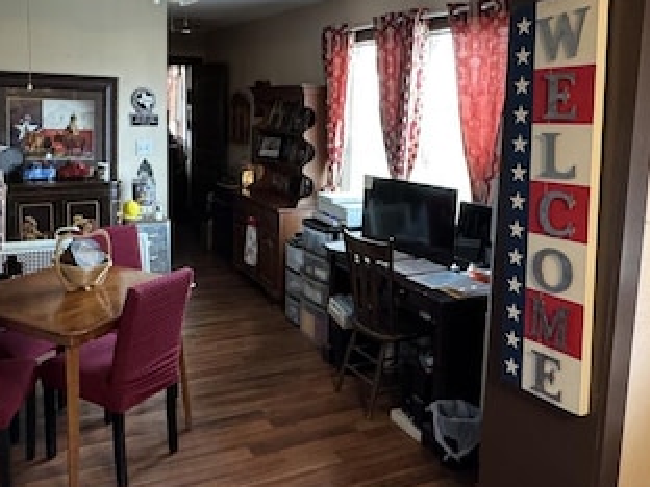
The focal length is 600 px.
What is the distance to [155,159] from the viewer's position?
4.74m

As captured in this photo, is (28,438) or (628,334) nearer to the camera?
(628,334)

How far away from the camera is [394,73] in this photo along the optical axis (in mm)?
3808

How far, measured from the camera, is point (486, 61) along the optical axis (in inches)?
124

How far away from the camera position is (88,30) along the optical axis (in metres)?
4.27

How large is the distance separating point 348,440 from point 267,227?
2.14 m

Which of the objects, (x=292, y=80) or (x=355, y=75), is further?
(x=292, y=80)

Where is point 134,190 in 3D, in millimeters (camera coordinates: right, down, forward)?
(-1548, -443, 4687)

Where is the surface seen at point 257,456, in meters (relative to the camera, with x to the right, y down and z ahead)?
(-0.32, 0.94, 2.77)

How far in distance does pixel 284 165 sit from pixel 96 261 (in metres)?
2.43

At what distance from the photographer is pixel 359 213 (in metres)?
4.19

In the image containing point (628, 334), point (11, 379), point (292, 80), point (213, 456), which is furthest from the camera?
point (292, 80)

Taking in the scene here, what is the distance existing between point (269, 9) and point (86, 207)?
2.37 metres

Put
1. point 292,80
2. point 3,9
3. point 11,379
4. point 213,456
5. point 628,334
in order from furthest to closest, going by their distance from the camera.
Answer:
point 292,80
point 3,9
point 213,456
point 11,379
point 628,334

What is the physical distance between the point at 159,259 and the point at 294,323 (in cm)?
120

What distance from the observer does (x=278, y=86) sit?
16.7 feet

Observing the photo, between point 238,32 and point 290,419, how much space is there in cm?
448

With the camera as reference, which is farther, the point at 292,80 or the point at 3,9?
the point at 292,80

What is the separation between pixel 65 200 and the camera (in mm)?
4308

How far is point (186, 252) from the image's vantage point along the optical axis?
20.1ft

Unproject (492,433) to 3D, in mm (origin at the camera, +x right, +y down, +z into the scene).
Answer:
(536, 607, 2072)

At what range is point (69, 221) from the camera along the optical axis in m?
4.35

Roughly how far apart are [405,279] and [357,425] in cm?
76
